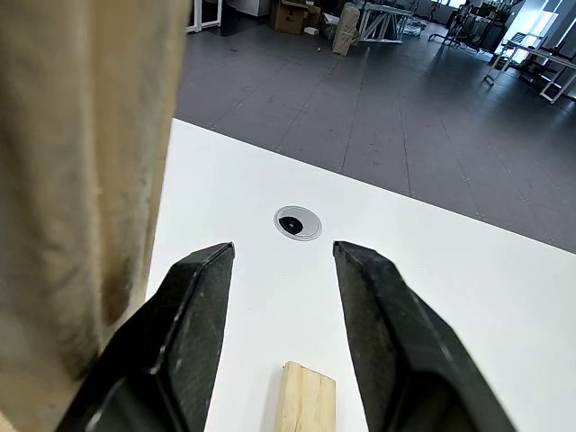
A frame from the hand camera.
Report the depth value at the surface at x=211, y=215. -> 302 millimeters.
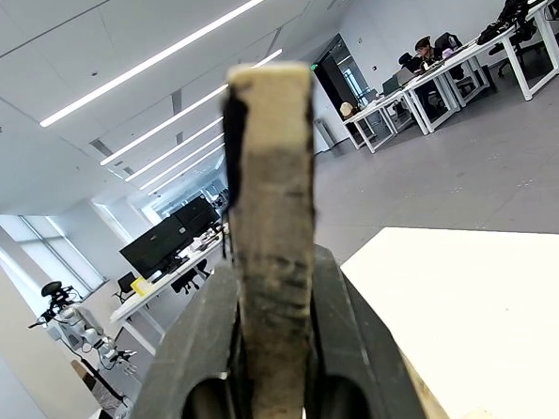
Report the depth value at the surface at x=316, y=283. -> 70 millimeters.
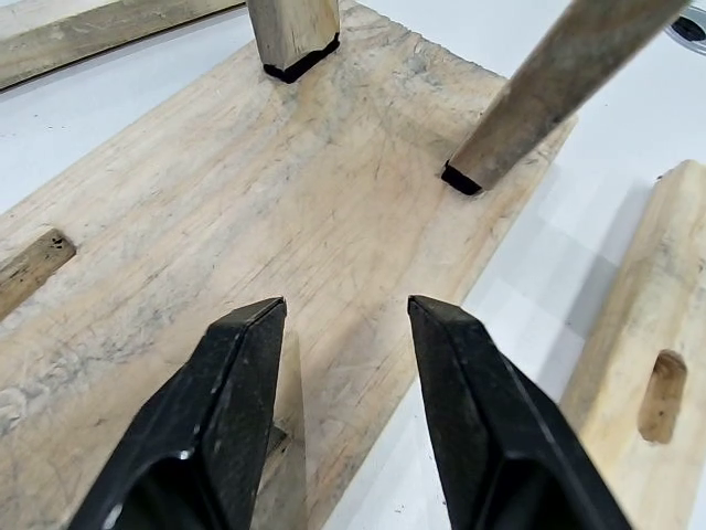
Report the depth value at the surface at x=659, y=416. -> 108 millimeters.
